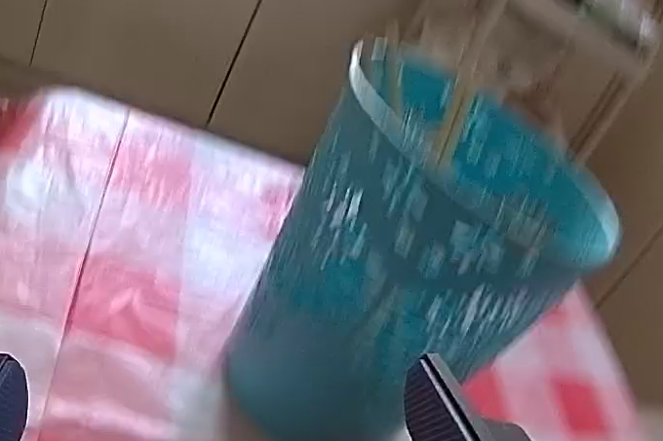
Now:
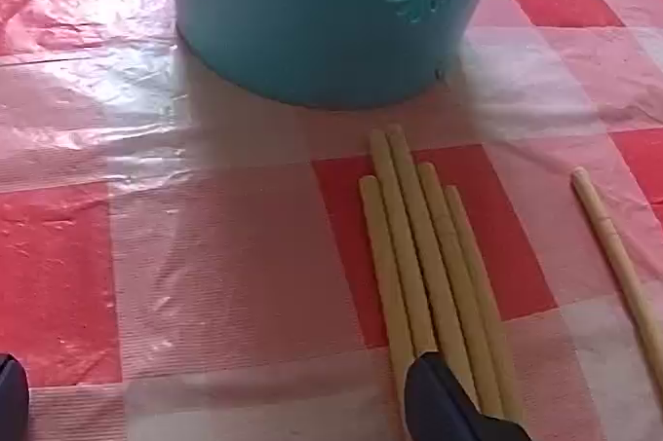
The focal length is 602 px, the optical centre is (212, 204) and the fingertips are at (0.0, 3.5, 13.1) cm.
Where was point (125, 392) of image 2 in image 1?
out of view
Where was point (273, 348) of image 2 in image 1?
out of view
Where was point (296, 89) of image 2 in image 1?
out of view
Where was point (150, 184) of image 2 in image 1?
out of view
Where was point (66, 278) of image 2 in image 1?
out of view
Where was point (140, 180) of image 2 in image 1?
out of view
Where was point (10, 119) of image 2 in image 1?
[107, 396]
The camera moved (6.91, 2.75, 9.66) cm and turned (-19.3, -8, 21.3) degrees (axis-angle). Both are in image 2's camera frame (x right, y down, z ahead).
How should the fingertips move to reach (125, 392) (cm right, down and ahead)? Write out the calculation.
Same point in image 1: out of view, so can't triangulate
Estimated depth ≈ 12.6 cm
Right of the camera ≈ -1.9 cm
Down from the camera ≈ 4.1 cm
From the fingertips = (right, down, depth) − fingertips = (-1.9, 4.1, 12.6) − (0.0, 3.5, 13.1) = (-1.9, 0.6, -0.5) cm
Between the fingers? yes
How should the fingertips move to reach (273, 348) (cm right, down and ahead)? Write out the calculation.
Same point in image 1: out of view, so can't triangulate
Estimated depth ≈ 13.3 cm
Right of the camera = (x − centre x) × depth ÷ focal length = (273 − 212) × 13.3 ÷ 602 = 1.3 cm
Down from the camera = (y − centre y) × depth ÷ focal length = (348 − 204) × 13.3 ÷ 602 = 3.2 cm
From the fingertips = (right, down, depth) − fingertips = (1.3, 3.2, 13.3) − (0.0, 3.5, 13.1) = (1.3, -0.3, 0.2) cm
Between the fingers? yes
